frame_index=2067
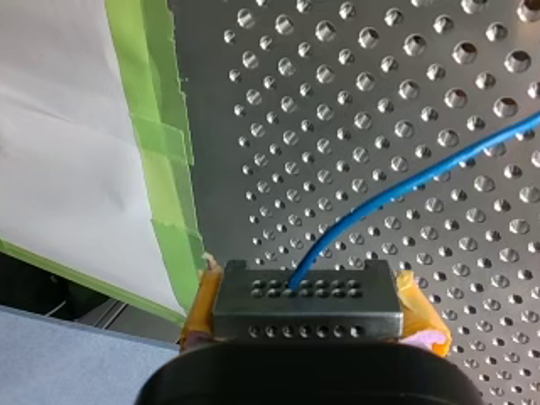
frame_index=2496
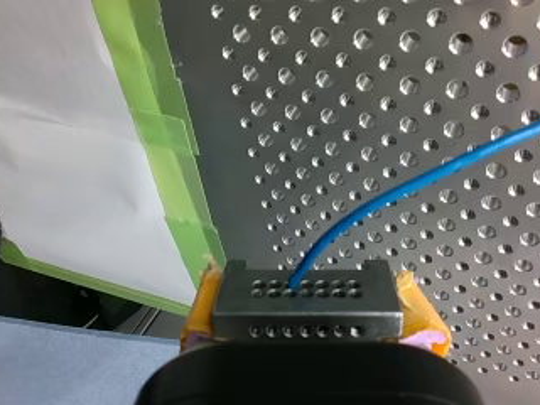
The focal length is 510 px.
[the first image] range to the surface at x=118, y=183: 15.0 in
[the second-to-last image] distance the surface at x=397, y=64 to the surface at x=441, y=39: 0.9 in
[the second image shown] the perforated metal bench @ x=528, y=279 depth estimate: 10.5 in
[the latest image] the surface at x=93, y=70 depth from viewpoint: 12.2 in
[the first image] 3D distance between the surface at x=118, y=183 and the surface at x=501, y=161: 10.5 in
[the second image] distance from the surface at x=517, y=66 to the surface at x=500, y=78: 0.3 in
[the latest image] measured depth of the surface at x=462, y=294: 11.7 in
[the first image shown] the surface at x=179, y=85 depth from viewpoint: 11.3 in
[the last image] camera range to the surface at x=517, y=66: 7.8 in
